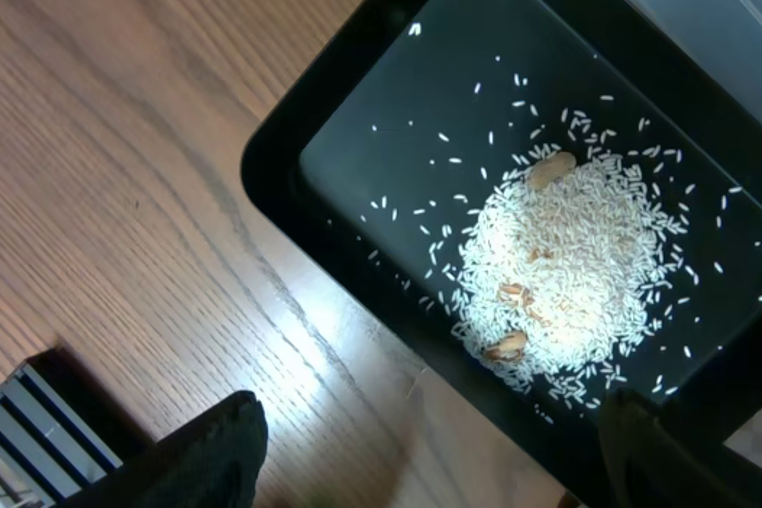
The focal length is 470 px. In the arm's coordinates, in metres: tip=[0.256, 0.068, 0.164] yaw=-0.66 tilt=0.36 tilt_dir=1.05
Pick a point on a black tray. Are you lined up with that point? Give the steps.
Black tray: pixel (336, 159)
Where the gripper would land: (443, 278)
Gap right in the image ≈ -0.062 m
Gap up in the image ≈ 0.066 m
Image right, in the arm's axes = (cos(yaw), sin(yaw)) = (cos(-0.66), sin(-0.66)) = (0.790, -0.613)
Image up, in the arm's axes = (-sin(yaw), cos(yaw)) = (0.613, 0.790)
Move = gap right × image right + gap up × image up = -0.062 × (0.790, -0.613) + 0.066 × (0.613, 0.790) = (-0.009, 0.090) m
Target = tip + move = (0.256, 0.068) + (-0.009, 0.090) = (0.247, 0.158) m
Length of the move = √((-0.009)² + 0.090²) = 0.090 m
Lined up (within 0.02 m)? 0.090 ≥ 0.02, so no
